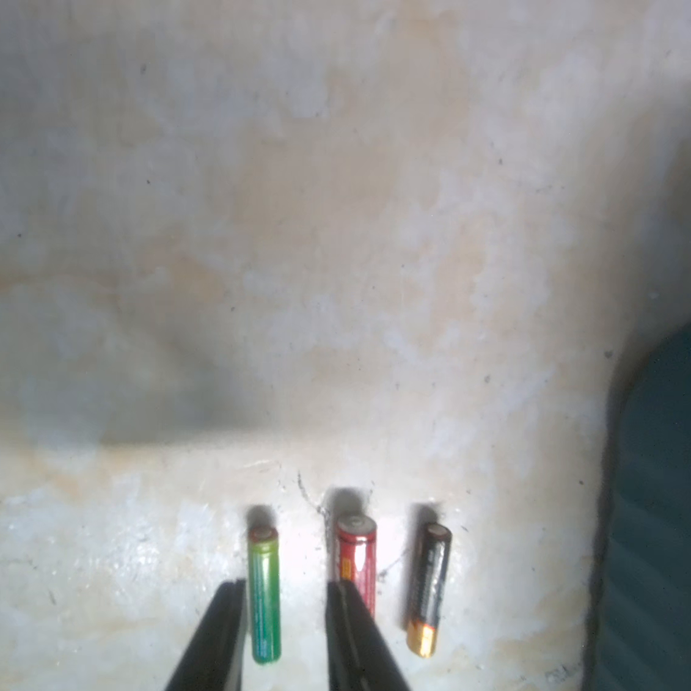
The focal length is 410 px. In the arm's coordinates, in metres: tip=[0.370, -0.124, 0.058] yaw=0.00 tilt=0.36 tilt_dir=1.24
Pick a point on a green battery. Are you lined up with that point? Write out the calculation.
Green battery: pixel (265, 597)
Where the gripper would land: (282, 511)
Offset right in the image: about -0.006 m
Offset up in the image: about -0.023 m
Image right, in the arm's axes = (cos(yaw), sin(yaw)) = (cos(0.00), sin(0.00)) = (1.000, 0.000)
Image up, in the arm's axes = (-sin(yaw), cos(yaw)) = (0.000, 1.000)
Move = offset right * image right + offset up * image up = -0.006 * (1.000, 0.000) + (-0.023) * (0.000, 1.000) = (-0.006, -0.023) m
Target = tip + move = (0.370, -0.124) + (-0.006, -0.023) = (0.364, -0.147) m
Length of the move = sqrt((-0.006)^2 + (-0.023)^2) = 0.024 m
Lined up (within 0.02 m)? 0.024 >= 0.02, so no
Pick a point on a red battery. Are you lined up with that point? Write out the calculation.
Red battery: pixel (357, 548)
Where the gripper would land: (282, 511)
Offset right in the image: about 0.023 m
Offset up in the image: about -0.007 m
Image right, in the arm's axes = (cos(yaw), sin(yaw)) = (cos(0.00), sin(0.00)) = (1.000, 0.000)
Image up, in the arm's axes = (-sin(yaw), cos(yaw)) = (0.000, 1.000)
Move = offset right * image right + offset up * image up = 0.023 * (1.000, 0.000) + (-0.007) * (0.000, 1.000) = (0.023, -0.007) m
Target = tip + move = (0.370, -0.124) + (0.023, -0.007) = (0.393, -0.131) m
Length of the move = sqrt(0.023^2 + (-0.007)^2) = 0.024 m
Lined up (within 0.02 m)? 0.024 >= 0.02, so no
